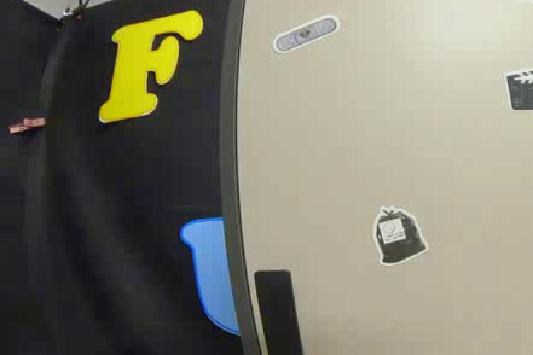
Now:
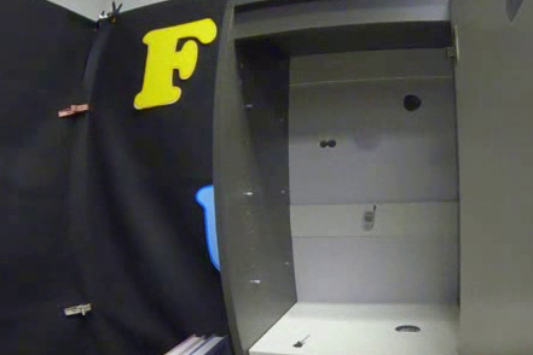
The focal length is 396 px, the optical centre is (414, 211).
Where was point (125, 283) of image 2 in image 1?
[99, 335]
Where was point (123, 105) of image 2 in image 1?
[87, 118]
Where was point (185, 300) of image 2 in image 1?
[171, 353]
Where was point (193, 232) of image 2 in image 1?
[181, 273]
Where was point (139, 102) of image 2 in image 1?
[106, 113]
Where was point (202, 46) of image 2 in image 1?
[184, 43]
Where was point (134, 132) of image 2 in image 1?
[99, 151]
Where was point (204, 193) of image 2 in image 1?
[197, 226]
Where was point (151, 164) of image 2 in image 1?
[120, 191]
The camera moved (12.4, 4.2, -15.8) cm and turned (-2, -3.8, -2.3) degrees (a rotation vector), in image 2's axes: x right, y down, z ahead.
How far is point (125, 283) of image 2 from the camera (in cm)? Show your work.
Match in image 1: (99, 335)
Lens distortion: too large to triangulate
Depth by eye ≈ 86.6 cm
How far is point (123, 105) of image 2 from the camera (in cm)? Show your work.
Match in image 1: (87, 118)
Lens distortion: too large to triangulate
Depth by eye ≈ 87.9 cm
